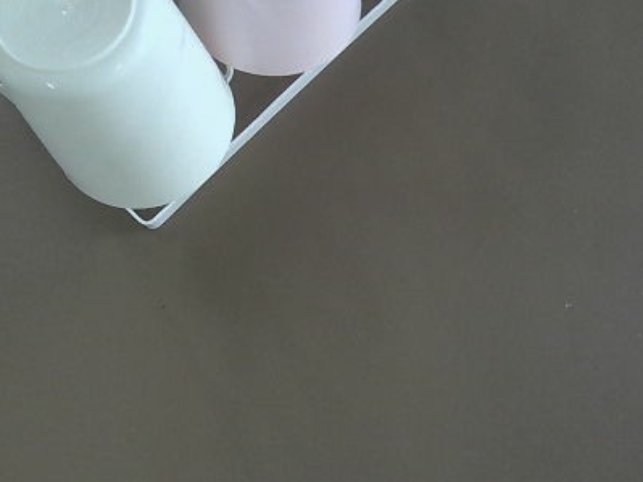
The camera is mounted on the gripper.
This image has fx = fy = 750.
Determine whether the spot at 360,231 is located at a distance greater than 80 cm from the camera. No
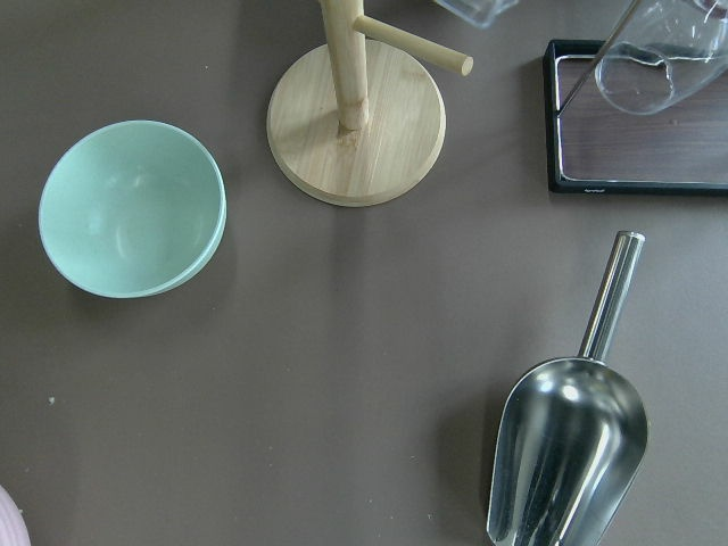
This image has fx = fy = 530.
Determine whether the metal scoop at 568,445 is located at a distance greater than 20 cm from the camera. Yes
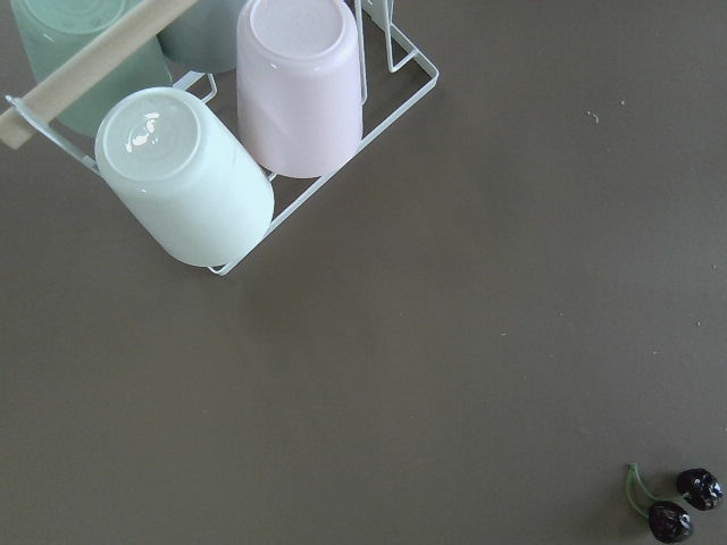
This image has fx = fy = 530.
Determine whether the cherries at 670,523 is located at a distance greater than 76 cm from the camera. No
